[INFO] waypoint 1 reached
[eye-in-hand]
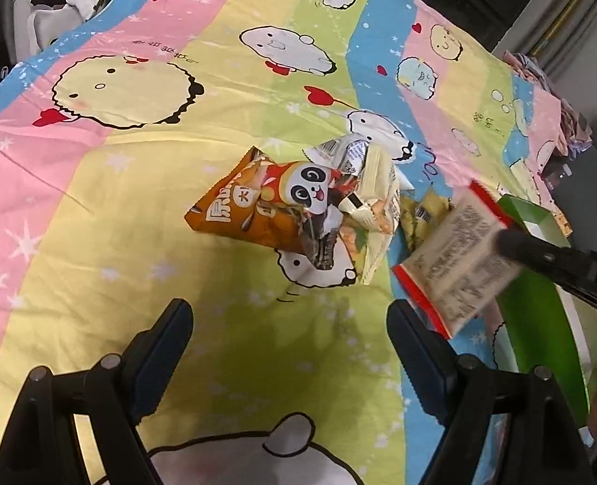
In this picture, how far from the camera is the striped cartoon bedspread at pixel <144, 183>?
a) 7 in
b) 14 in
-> a) 7 in
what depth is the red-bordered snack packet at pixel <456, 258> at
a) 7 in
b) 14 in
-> a) 7 in
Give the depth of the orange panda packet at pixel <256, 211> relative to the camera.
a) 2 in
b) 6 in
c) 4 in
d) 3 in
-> b) 6 in
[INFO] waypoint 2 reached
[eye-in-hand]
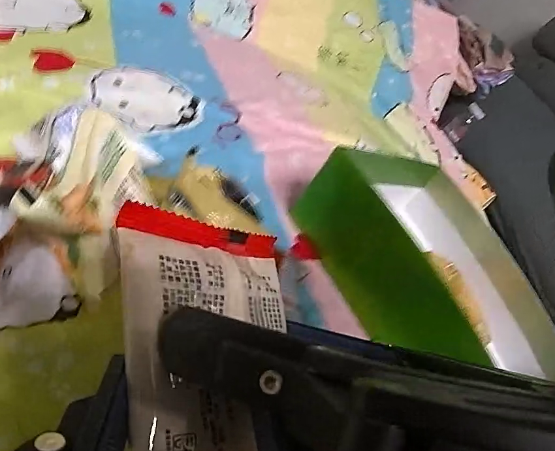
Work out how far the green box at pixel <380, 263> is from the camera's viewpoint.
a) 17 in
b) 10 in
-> b) 10 in
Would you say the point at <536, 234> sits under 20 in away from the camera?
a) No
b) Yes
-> a) No
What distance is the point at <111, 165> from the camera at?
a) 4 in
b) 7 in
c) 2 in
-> b) 7 in
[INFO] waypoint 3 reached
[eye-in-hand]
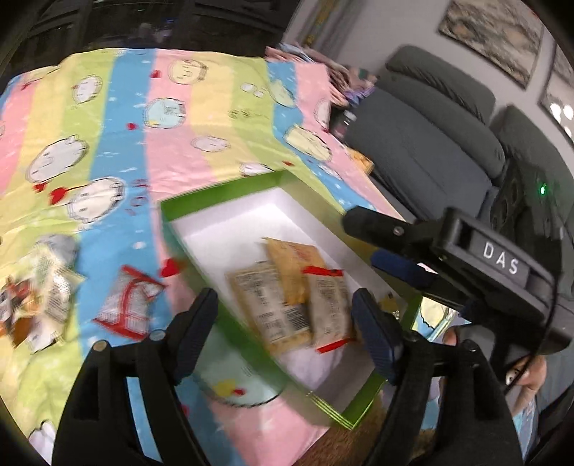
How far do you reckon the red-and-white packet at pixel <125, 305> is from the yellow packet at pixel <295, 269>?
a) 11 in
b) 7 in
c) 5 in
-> b) 7 in
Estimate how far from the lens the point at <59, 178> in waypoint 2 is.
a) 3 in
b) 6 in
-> b) 6 in
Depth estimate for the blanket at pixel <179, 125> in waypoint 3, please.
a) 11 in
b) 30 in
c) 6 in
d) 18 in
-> d) 18 in
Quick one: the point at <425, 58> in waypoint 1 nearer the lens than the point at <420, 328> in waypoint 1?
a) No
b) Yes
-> a) No
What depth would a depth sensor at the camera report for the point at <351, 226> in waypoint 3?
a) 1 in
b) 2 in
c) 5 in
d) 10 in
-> c) 5 in
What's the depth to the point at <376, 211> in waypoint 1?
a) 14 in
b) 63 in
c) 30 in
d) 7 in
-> d) 7 in
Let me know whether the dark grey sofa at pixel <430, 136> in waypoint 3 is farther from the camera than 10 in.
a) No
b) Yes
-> b) Yes
